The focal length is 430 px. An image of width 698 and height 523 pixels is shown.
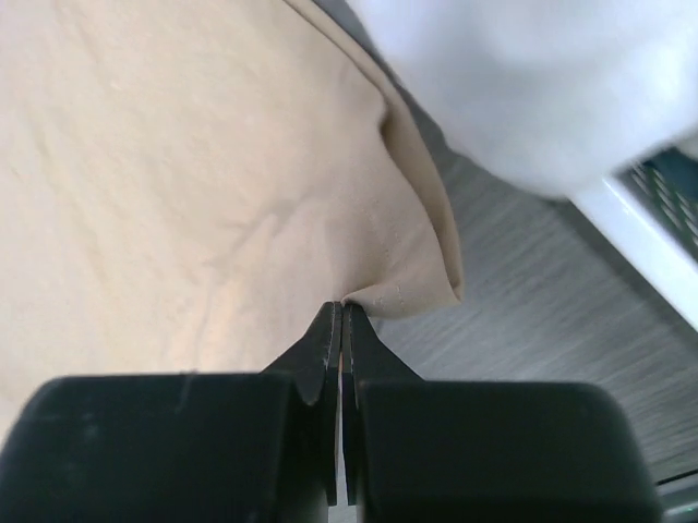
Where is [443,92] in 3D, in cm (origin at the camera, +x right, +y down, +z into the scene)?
(2.1, -3.8, 9.5)

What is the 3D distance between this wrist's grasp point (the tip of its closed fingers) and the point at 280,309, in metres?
0.11

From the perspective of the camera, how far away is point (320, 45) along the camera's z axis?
184mm

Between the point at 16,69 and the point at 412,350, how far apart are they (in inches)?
11.23

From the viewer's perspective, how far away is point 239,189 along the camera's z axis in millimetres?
229

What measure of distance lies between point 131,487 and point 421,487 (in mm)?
20

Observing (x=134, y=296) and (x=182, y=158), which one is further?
(x=134, y=296)

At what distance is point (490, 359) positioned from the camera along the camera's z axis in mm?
214

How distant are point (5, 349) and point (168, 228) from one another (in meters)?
0.26

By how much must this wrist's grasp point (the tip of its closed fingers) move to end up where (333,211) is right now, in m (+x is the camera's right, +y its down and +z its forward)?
(-0.006, -0.042, 0.060)

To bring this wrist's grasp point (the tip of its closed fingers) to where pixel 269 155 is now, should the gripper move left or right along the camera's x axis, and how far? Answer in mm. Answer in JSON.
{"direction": "left", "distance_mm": 38}

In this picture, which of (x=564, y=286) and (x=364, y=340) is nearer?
(x=364, y=340)

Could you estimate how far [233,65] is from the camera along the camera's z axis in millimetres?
203

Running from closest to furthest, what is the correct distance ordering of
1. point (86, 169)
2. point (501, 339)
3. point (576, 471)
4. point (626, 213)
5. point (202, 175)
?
point (576, 471), point (626, 213), point (501, 339), point (202, 175), point (86, 169)

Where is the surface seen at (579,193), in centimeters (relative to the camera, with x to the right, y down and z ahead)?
(5.1, -1.5, 9.4)

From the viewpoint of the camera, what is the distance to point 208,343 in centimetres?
28.5

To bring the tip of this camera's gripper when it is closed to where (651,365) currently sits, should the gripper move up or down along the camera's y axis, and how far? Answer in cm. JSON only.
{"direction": "down", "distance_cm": 2.8}

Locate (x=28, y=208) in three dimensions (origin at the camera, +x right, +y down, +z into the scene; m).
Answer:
(-0.228, -0.037, 0.299)

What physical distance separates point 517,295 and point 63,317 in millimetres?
335

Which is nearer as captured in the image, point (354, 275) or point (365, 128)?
point (365, 128)

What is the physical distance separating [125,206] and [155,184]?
0.03m

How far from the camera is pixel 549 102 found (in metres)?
0.09

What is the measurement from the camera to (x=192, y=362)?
29.9 cm

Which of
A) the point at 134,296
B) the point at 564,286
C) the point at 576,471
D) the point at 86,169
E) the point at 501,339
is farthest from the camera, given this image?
the point at 134,296

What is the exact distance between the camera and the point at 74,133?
0.26 m

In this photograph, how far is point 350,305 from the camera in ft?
0.45

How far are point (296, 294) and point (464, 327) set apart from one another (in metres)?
0.09
